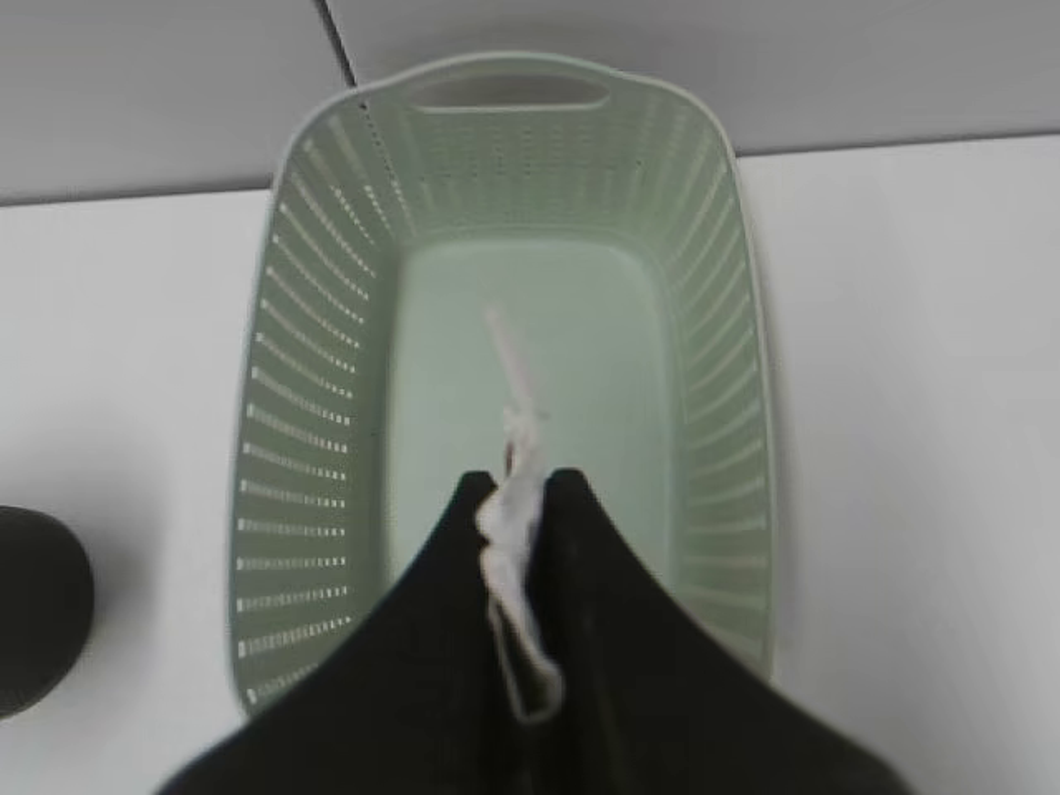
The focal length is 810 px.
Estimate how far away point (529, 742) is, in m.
0.08
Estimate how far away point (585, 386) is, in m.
0.33
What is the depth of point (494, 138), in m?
0.31
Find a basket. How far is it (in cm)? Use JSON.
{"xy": [560, 191], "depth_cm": 33.4}
